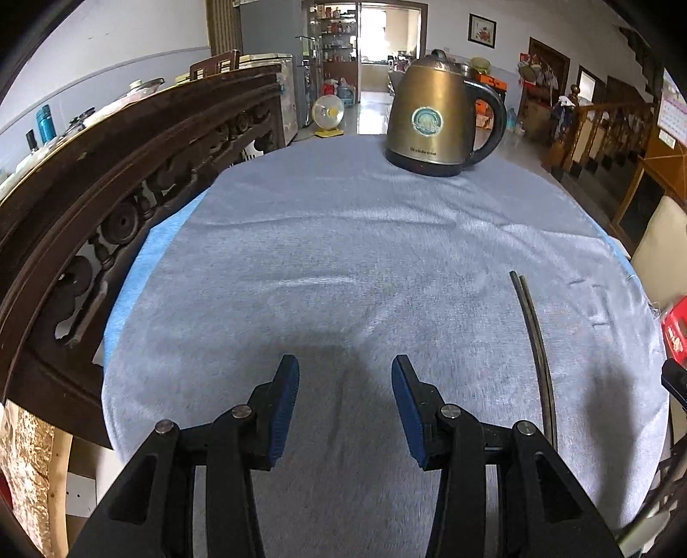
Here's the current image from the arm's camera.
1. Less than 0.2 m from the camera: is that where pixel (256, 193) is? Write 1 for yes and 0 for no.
0
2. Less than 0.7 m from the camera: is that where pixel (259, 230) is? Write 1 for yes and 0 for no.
1
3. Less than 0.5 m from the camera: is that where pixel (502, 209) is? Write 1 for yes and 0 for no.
1
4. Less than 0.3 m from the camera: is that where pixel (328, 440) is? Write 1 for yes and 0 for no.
1
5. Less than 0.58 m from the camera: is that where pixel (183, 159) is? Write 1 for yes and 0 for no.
1
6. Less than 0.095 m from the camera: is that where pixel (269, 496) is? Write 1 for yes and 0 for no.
0
